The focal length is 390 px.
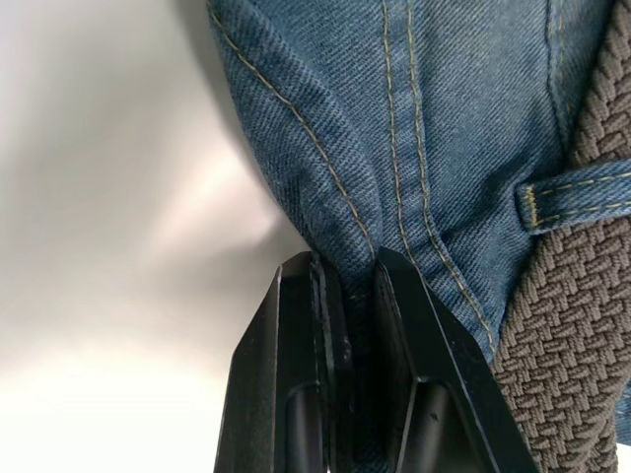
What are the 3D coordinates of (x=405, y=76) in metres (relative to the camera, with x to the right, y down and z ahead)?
(0.020, -0.035, 0.085)

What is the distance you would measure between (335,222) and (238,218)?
0.95 inches

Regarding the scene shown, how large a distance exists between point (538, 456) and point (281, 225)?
8.3cm

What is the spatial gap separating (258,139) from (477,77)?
0.180ft

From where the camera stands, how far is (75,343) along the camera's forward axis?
0.287 feet

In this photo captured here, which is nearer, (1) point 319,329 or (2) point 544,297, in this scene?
(1) point 319,329

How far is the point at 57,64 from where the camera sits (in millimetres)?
72

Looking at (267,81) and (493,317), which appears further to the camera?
(493,317)

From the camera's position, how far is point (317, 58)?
3.08 inches

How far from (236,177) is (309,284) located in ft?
0.101

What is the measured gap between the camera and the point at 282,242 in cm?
9.4

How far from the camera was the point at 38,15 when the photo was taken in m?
0.070

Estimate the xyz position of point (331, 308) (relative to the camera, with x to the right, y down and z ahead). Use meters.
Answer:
(0.003, 0.014, 0.071)

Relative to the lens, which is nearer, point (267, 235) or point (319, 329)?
point (319, 329)

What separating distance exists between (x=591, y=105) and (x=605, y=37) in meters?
0.018

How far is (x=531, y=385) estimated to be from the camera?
3.81 inches

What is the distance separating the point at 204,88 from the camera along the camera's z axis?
7.8cm

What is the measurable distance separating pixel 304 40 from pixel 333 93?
0.013 m

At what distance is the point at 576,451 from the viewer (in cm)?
9.2

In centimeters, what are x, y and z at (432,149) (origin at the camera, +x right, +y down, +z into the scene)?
(2.8, -2.0, 9.1)

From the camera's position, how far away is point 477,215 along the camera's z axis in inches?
3.87
